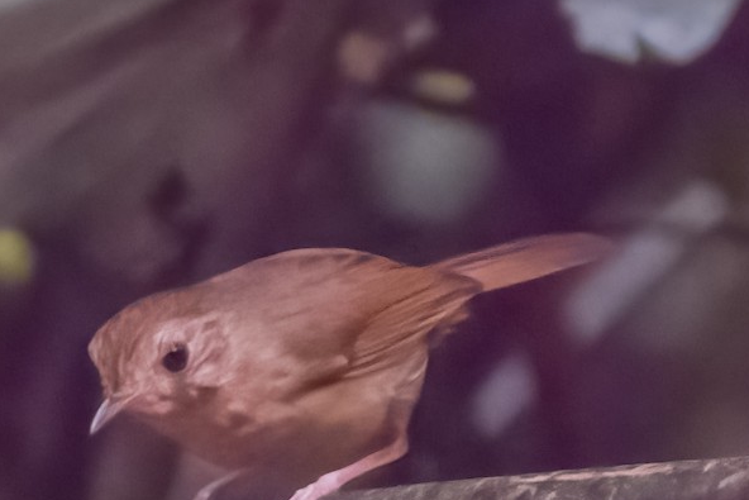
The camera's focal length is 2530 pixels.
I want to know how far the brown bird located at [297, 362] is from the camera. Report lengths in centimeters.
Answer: 60.2 centimeters
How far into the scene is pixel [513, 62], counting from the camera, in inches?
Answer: 26.0 inches
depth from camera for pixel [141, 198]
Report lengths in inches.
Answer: 27.2 inches
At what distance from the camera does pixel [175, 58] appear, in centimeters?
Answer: 70.0 centimeters
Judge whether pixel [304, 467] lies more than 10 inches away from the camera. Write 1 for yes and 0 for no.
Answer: 1
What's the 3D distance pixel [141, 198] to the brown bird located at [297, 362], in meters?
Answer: 0.108 meters
